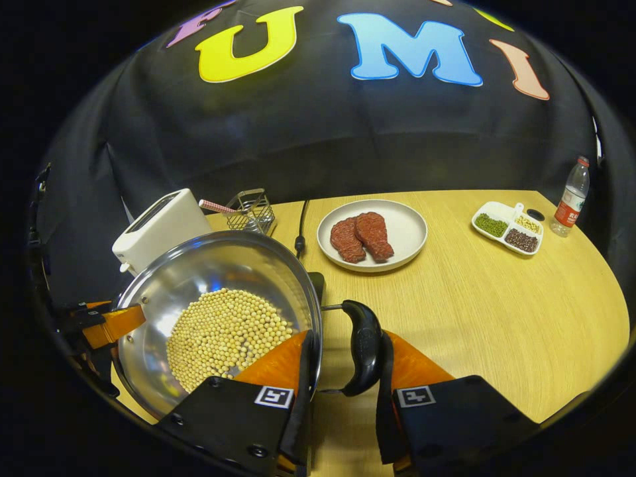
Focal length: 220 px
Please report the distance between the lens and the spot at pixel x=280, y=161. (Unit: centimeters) 55.4
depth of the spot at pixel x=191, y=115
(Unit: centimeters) 45.1
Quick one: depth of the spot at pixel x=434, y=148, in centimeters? 45.1
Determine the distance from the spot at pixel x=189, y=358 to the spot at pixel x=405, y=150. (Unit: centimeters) 62.9
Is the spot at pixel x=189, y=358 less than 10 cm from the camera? nope
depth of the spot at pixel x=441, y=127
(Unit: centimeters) 40.8
